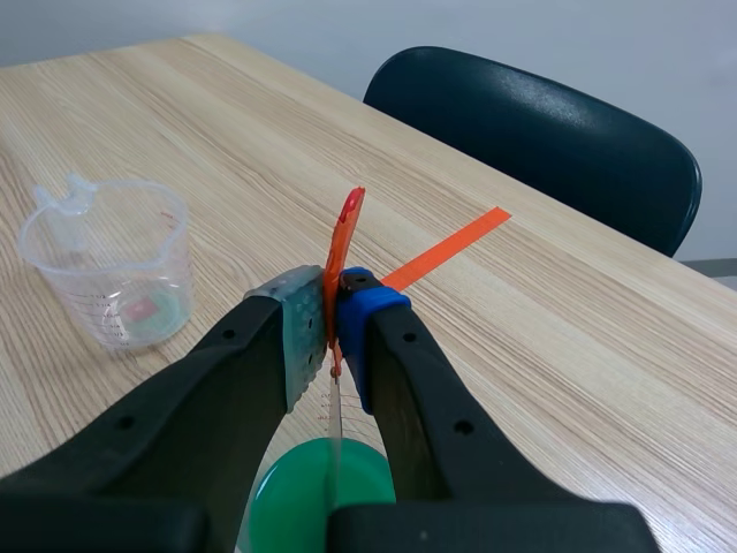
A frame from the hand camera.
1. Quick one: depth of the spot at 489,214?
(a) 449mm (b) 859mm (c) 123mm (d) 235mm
a
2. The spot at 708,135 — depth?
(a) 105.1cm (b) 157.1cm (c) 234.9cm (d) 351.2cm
a
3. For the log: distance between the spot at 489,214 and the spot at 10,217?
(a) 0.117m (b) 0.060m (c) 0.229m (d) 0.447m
d
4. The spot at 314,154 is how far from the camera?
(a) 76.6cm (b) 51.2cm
b
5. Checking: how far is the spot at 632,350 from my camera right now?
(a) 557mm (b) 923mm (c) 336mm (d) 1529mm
c
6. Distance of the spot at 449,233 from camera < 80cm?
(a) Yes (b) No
a
